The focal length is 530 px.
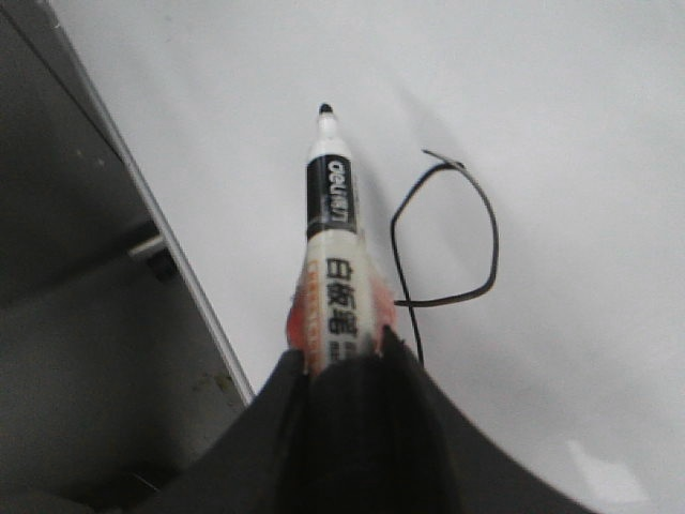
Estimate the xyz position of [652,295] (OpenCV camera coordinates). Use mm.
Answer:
(96, 16, 164)

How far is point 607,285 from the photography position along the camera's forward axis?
17.3cm

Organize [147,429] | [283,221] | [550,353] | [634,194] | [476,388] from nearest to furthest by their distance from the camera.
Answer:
[634,194], [550,353], [476,388], [283,221], [147,429]

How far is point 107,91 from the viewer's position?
0.430 metres

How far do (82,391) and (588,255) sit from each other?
101.1 centimetres

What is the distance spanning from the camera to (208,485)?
67 mm

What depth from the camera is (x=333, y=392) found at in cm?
9.3

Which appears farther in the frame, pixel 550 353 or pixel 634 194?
pixel 550 353

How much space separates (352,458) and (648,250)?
127mm

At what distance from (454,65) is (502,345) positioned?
108mm

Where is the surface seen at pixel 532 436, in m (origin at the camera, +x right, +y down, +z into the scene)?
(0.074, 0.073, 0.204)

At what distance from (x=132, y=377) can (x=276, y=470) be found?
101.6cm

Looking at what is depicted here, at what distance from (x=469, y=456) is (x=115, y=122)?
42.6 cm

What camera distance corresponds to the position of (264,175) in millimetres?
305

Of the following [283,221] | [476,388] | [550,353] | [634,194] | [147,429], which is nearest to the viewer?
[634,194]

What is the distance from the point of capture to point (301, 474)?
0.225 ft

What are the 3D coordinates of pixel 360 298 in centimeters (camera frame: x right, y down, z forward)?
(0.5, 1.2, 12.1)

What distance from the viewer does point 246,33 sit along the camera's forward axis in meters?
0.289

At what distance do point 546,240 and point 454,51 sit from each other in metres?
0.077

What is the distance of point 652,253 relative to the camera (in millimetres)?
161

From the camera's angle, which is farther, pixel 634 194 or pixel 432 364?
pixel 432 364

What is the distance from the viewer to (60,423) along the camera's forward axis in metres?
0.958

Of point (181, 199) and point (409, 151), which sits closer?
point (409, 151)
